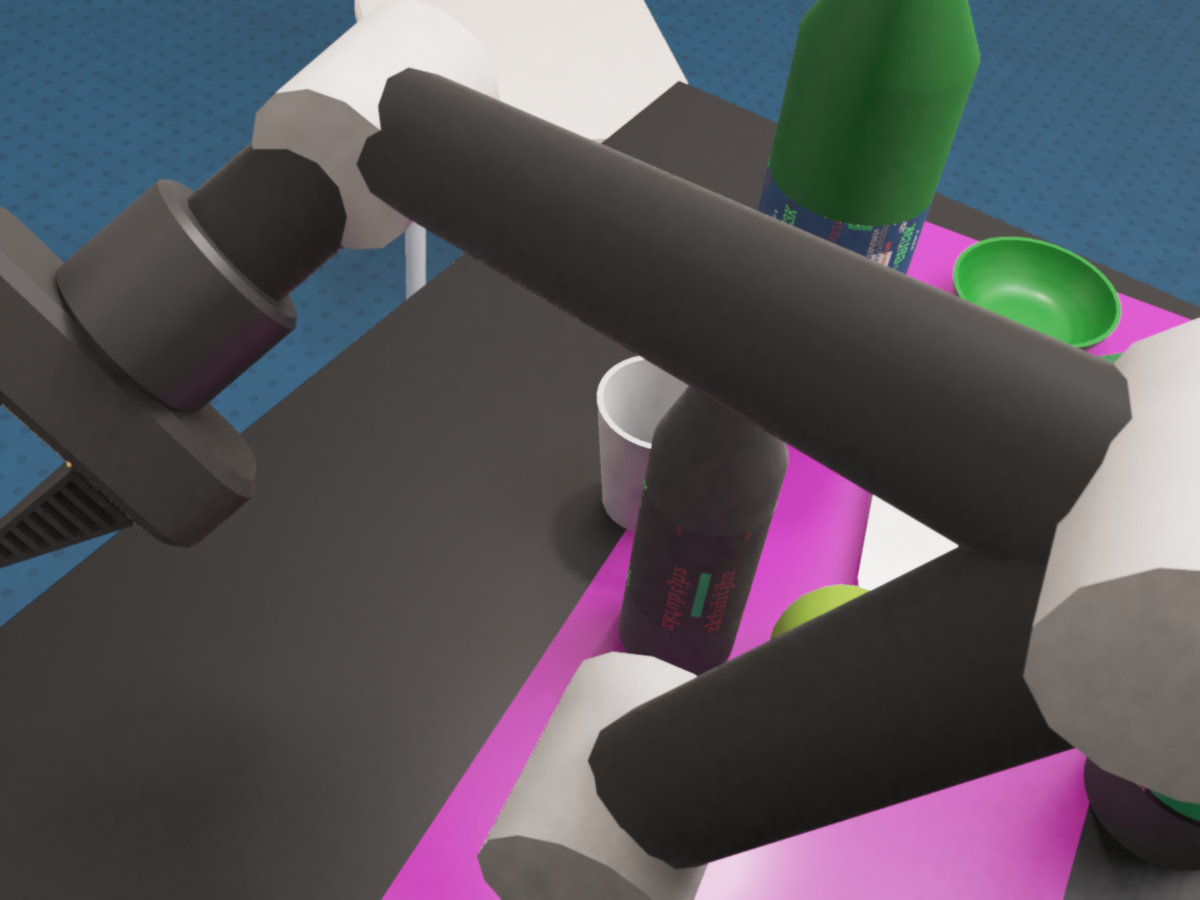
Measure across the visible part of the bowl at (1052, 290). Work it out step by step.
Real size: about 10.6 cm
Opposite edges: (963, 252), (1119, 319)
Size in the image = sqrt((1119 - 963)^2 + (319 - 252)^2) = 170 px
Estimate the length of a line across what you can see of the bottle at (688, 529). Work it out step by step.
Real size: about 5.7 cm
Opposite edges: (638, 514), (761, 551)
Size in the image = sqrt((761 - 638)^2 + (551 - 514)^2) = 128 px
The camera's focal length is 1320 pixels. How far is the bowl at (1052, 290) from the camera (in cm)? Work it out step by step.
Depth = focal length * real size / size in the image = 1320 * 10.6 / 170 = 82.3 cm
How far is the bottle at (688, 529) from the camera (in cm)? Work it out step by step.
Depth = focal length * real size / size in the image = 1320 * 5.7 / 128 = 58.8 cm
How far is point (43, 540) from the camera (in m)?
0.500
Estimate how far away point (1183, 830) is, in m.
0.586
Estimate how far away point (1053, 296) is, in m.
0.875
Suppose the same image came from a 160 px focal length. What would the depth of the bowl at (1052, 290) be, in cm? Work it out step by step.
Depth = focal length * real size / size in the image = 160 * 10.6 / 170 = 10.0 cm
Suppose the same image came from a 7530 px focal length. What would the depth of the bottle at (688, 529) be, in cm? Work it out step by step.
Depth = focal length * real size / size in the image = 7530 * 5.7 / 128 = 335.3 cm
